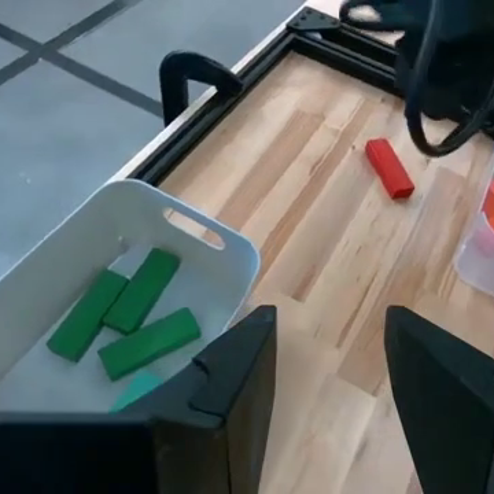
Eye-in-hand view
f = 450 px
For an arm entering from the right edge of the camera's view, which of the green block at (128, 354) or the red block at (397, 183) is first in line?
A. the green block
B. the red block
B
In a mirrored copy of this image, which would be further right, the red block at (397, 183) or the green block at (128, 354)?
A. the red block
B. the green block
B
